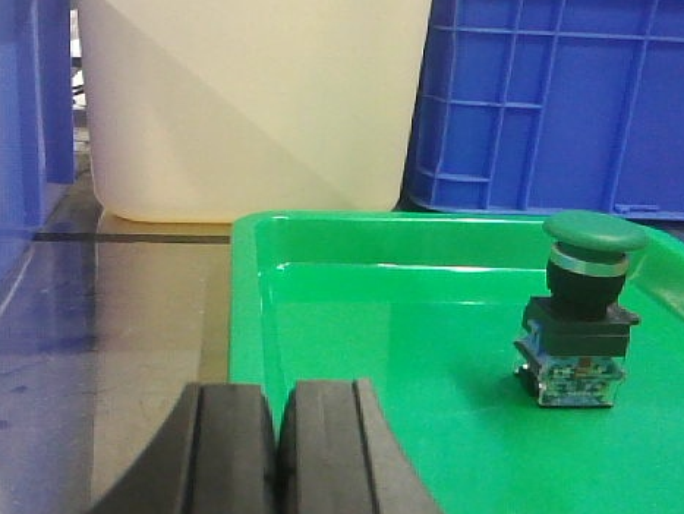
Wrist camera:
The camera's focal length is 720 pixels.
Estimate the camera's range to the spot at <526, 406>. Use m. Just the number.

0.304

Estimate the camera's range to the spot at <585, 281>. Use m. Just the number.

0.285

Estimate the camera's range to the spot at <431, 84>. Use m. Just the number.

0.519

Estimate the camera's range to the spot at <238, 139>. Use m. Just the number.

0.457

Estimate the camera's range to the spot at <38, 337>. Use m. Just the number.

0.325

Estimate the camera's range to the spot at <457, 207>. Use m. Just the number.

0.528

